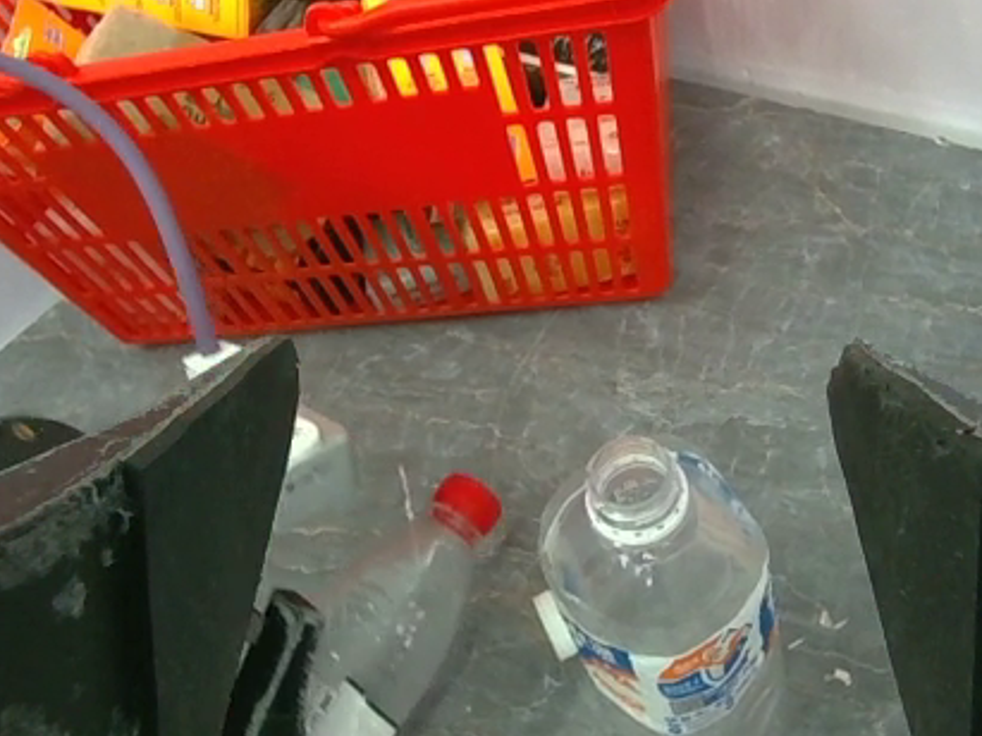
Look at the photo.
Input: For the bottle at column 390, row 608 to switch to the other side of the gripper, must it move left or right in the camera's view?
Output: Right
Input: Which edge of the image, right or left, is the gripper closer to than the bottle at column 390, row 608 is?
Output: Right
